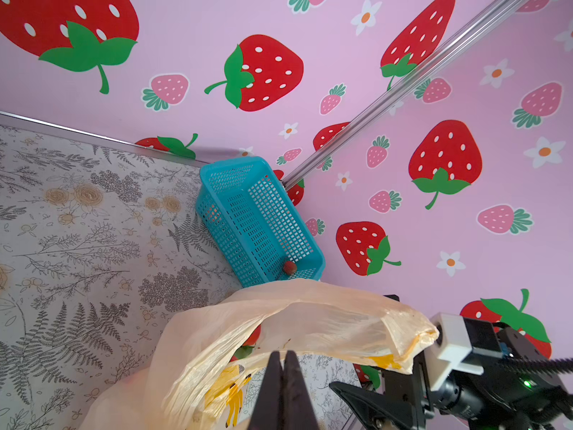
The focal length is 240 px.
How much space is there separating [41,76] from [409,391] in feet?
2.138

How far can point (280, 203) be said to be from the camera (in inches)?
27.95

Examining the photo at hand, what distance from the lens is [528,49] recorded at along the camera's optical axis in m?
0.585

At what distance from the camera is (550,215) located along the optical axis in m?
0.542

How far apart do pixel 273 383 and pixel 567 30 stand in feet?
2.903

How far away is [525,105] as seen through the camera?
0.581m

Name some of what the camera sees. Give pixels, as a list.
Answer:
- green cap [242,353]

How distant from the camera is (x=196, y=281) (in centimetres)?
49.1

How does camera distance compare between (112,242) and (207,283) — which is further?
(207,283)

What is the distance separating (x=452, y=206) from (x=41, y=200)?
2.881ft

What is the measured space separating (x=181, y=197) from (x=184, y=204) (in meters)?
0.016

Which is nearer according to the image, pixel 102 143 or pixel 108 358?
pixel 108 358

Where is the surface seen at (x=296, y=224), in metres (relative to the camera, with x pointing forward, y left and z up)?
(0.706, -0.029, -0.028)

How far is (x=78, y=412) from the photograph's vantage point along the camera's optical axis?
291mm

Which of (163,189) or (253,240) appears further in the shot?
(253,240)

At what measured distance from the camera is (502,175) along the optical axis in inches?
23.51

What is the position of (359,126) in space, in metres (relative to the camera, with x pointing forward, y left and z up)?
(0.816, -0.241, 0.272)

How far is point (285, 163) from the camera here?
88.8 cm
